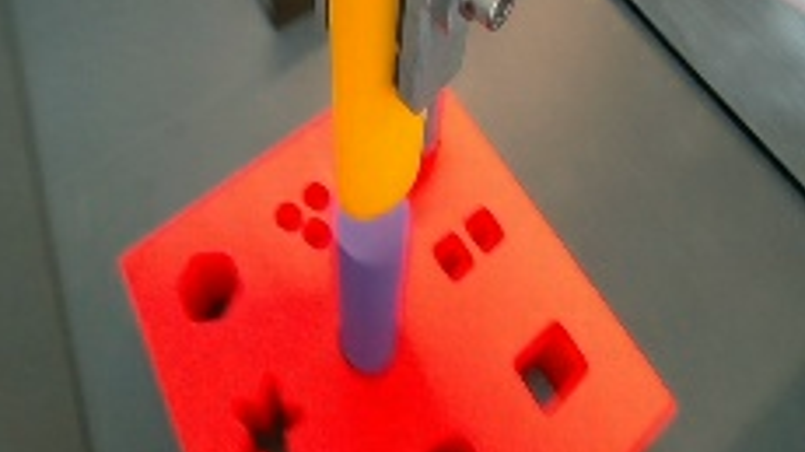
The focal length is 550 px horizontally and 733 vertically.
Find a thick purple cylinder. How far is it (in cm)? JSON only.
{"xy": [372, 254], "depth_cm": 22.0}
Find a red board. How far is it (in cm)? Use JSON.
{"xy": [516, 390], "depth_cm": 29.5}
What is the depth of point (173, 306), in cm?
31.8
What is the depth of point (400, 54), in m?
0.139
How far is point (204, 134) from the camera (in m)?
0.434
